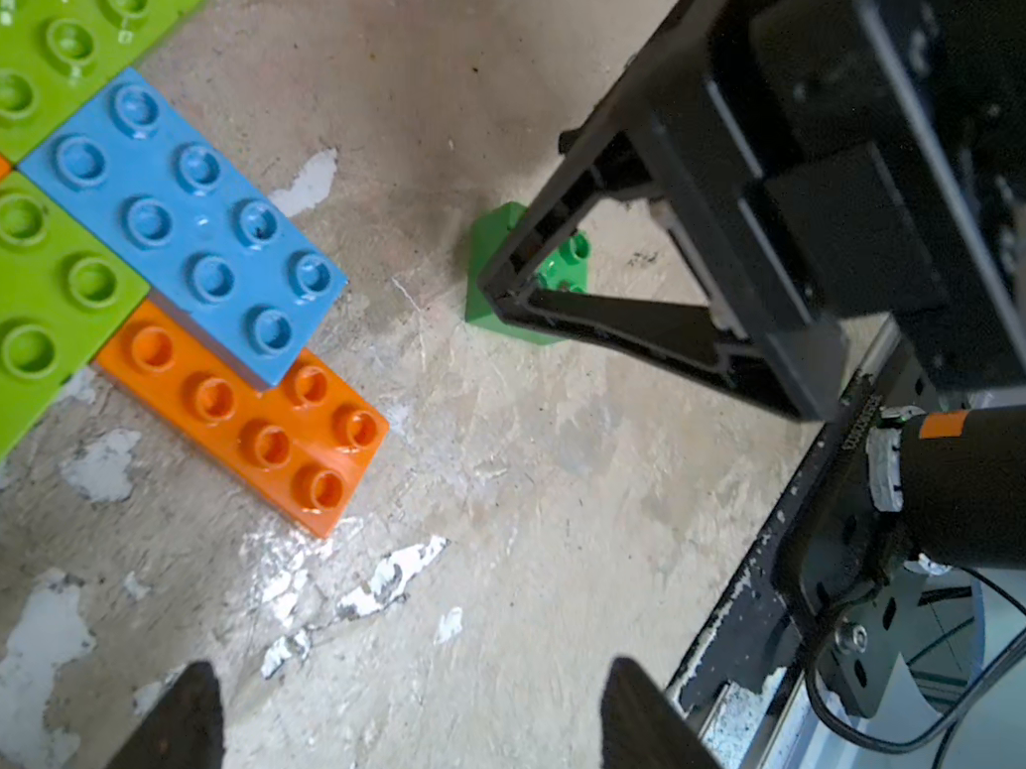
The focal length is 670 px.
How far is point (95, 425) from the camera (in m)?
0.14
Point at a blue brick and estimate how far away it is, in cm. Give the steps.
Pixel: (126, 168)
Edge pixels: (145, 277), (241, 176)
Size in the image = √((241 − 145)² + (277 − 176)²) = 139 px
Actual size ≈ 3.0 cm
Depth = focal length × actual size / size in the image = 670 × 3.0 / 139 = 14.5 cm
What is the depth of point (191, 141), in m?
0.15
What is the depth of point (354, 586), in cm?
16.8
